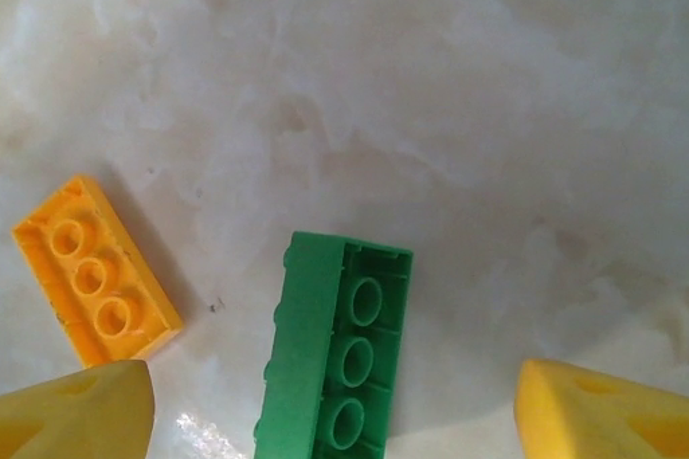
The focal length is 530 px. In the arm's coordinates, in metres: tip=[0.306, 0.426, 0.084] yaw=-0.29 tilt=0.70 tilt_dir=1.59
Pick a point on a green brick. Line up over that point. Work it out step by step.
Green brick: at (335, 363)
Going straight down, the gripper lands at: (384, 353)
Offset right in the image ≈ -0.010 m
Offset up in the image ≈ -0.002 m
Image right, in the arm's axes = (cos(yaw), sin(yaw)) = (cos(-0.29), sin(-0.29)) = (0.958, -0.286)
Image up, in the arm's axes = (-sin(yaw), cos(yaw)) = (0.286, 0.958)
Move = offset right * image right + offset up * image up = -0.010 * (0.958, -0.286) + (-0.002) * (0.286, 0.958) = (-0.010, 0.001) m
Goal = tip + move = (0.306, 0.426) + (-0.010, 0.001) = (0.296, 0.427) m
Length of the move = sqrt((-0.010)^2 + 0.001^2) = 0.010 m
Lined up before the move (within 0.02 m)? 0.010 < 0.02, so yes
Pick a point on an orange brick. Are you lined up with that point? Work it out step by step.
Orange brick: at (97, 271)
Going straight down, the gripper lands at: (384, 353)
Offset right in the image ≈ -0.097 m
Offset up in the image ≈ 0.023 m
Image right, in the arm's axes = (cos(yaw), sin(yaw)) = (cos(-0.29), sin(-0.29)) = (0.958, -0.286)
Image up, in the arm's axes = (-sin(yaw), cos(yaw)) = (0.286, 0.958)
Move = offset right * image right + offset up * image up = -0.097 * (0.958, -0.286) + 0.023 * (0.286, 0.958) = (-0.086, 0.050) m
Goal = tip + move = (0.306, 0.426) + (-0.086, 0.050) = (0.220, 0.476) m
Length of the move = sqrt((-0.086)^2 + 0.050^2) = 0.099 m
Lined up (within 0.02 m)? 0.099 >= 0.02, so no
